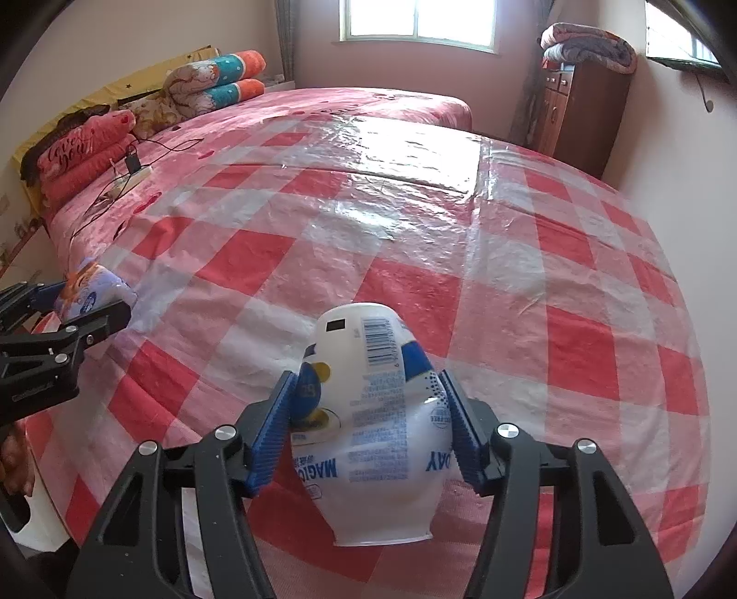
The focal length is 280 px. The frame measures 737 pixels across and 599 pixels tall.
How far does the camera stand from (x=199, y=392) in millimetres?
118

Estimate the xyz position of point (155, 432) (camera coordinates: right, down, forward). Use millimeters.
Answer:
(-109, 64, 102)

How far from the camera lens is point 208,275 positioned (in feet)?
0.550

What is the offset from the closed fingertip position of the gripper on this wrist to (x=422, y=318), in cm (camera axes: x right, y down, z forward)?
(2.5, -3.0, 1.6)

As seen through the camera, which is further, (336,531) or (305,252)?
(305,252)

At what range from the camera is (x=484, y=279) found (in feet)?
0.533

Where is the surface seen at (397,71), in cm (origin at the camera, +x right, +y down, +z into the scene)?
(23.0, -202.2, 183.0)

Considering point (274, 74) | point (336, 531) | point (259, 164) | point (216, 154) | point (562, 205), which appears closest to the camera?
point (336, 531)

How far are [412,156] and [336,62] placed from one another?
268.6 centimetres

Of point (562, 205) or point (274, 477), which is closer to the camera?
point (274, 477)

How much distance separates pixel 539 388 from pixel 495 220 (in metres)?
0.137

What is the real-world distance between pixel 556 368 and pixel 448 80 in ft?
8.373

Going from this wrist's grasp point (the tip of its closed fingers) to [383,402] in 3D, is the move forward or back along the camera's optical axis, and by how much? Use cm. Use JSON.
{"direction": "back", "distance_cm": 3.8}

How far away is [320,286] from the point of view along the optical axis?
159mm

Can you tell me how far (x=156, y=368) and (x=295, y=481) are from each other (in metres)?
0.101

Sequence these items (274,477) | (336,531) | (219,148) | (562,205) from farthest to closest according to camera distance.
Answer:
(219,148), (562,205), (274,477), (336,531)

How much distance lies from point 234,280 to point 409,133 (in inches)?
11.71

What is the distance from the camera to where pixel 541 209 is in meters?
0.219

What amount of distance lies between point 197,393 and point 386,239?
0.146m

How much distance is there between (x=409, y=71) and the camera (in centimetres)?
179.4

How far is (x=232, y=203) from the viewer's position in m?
0.223

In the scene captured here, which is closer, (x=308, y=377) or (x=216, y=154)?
(x=308, y=377)

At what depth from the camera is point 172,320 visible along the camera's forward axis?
14.4 centimetres

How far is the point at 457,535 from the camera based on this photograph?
8.0cm

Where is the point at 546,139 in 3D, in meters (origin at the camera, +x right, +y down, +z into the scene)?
(1.009, -0.951, 1.190)

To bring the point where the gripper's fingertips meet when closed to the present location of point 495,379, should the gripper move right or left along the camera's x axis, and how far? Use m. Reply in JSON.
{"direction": "right", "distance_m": 0.058}

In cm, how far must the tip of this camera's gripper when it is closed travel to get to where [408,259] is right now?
8.1
